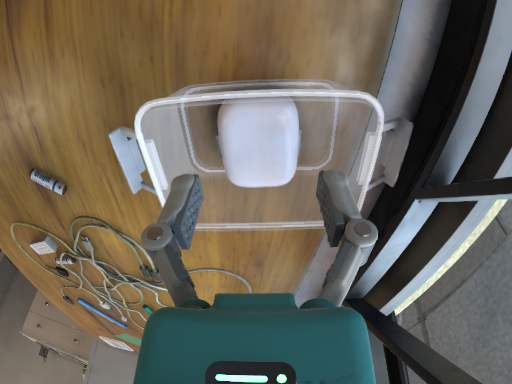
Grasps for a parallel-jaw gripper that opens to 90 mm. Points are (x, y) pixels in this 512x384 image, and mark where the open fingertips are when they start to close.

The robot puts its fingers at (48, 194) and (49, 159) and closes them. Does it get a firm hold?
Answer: Yes

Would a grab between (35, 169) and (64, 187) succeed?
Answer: No

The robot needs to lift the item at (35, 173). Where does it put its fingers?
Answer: [[26, 165], [74, 192]]

